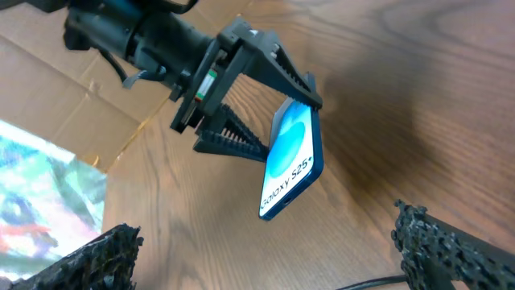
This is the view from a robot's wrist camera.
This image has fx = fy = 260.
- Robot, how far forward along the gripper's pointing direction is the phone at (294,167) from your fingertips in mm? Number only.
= 97
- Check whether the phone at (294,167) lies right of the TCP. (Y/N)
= Y
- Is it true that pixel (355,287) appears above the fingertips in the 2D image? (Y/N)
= N
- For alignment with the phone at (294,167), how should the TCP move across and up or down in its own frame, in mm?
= right by 28 / down by 25
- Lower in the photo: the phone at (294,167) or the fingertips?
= the fingertips
